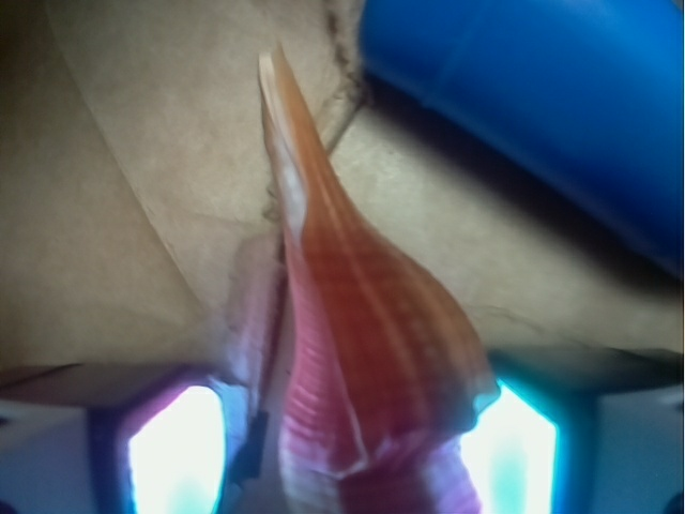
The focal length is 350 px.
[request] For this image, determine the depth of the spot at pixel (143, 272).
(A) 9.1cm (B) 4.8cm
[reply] (A)
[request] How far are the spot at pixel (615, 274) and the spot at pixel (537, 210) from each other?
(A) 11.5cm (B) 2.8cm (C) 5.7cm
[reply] (B)
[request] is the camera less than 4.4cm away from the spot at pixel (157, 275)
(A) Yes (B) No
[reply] (B)
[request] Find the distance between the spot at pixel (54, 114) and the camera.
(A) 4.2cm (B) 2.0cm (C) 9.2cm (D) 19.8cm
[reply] (C)
